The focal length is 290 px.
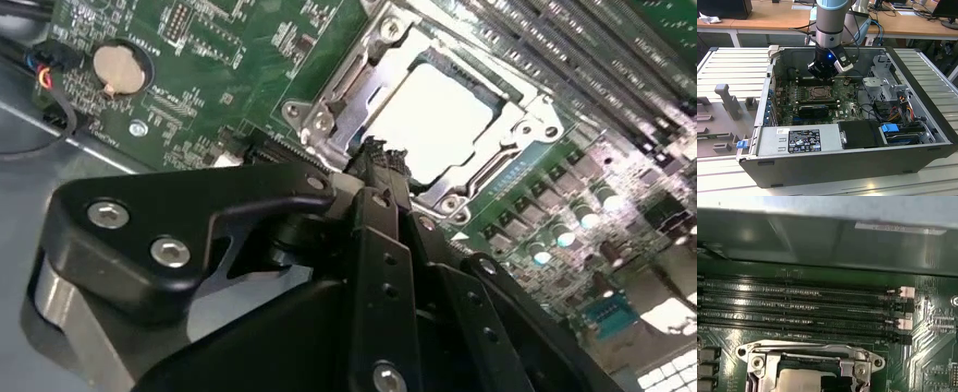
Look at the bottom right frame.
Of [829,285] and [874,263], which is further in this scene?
[829,285]

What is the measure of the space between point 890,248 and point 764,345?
11.3 centimetres

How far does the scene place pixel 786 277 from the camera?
0.196 metres

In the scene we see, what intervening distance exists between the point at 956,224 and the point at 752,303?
0.537 ft

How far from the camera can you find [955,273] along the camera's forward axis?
188 mm

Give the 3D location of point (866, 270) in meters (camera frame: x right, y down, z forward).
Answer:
(0.026, -0.016, 0.192)

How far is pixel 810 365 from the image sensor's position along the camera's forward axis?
192 millimetres

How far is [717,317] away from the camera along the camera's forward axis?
194 mm

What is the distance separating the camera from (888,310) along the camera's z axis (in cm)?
19.5

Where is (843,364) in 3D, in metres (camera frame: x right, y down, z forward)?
(0.010, 0.046, 0.190)

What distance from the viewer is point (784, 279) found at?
196mm

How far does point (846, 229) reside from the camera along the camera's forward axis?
0.321 ft

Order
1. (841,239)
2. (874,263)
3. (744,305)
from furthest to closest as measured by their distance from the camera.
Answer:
(744,305) > (874,263) > (841,239)

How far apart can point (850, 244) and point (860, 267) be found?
0.224ft

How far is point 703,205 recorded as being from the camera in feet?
0.161

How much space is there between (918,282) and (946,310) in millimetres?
28

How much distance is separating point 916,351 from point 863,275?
0.064 metres

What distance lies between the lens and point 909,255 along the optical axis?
13.7 cm

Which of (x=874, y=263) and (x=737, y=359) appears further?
(x=737, y=359)

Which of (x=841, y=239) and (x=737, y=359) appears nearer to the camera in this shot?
(x=841, y=239)

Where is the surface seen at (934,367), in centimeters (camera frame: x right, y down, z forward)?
(7.4, 5.1, 20.0)

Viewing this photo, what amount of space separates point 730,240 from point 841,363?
4.13 inches

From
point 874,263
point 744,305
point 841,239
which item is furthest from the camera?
point 744,305
